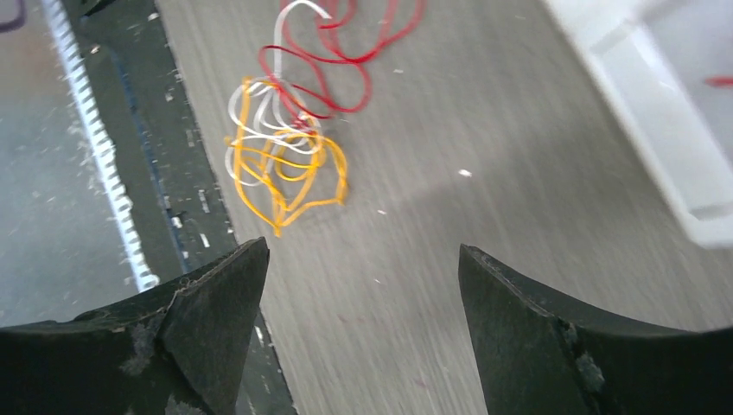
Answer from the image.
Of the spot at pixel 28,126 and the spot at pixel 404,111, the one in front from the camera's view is the spot at pixel 404,111.
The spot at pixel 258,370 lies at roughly 314 millimetres from the camera.
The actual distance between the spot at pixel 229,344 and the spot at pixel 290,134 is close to 195 millimetres.
